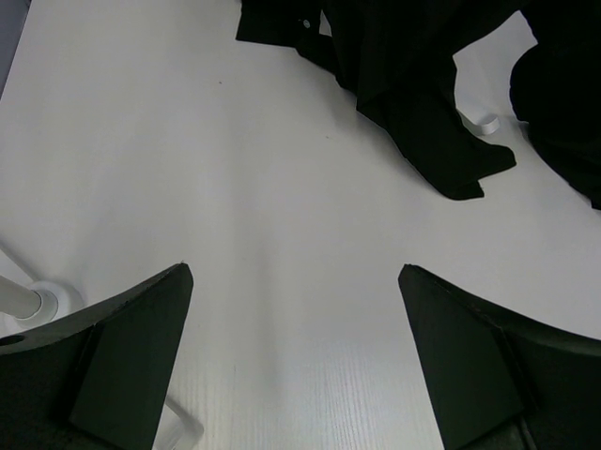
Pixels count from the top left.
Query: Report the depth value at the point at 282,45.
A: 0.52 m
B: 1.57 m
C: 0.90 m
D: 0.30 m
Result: A
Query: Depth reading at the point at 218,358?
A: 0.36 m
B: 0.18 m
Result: A
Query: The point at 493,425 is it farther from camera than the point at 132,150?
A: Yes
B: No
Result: B
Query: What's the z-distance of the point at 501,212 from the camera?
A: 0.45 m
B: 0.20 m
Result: A
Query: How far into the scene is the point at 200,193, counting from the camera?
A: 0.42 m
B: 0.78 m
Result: A
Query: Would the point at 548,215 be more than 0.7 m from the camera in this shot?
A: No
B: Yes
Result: A
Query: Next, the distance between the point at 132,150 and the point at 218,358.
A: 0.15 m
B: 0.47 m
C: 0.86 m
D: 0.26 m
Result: D
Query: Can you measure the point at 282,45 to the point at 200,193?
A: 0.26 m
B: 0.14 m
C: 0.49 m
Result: A
